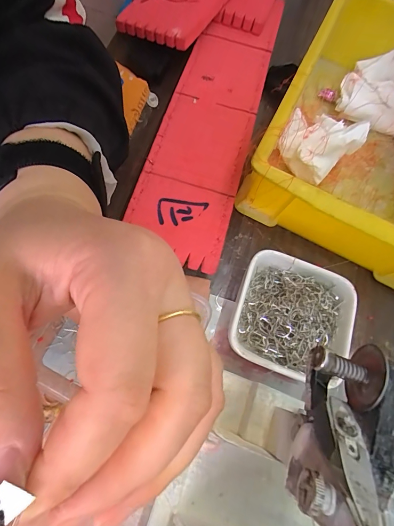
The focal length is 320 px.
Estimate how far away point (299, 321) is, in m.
0.221
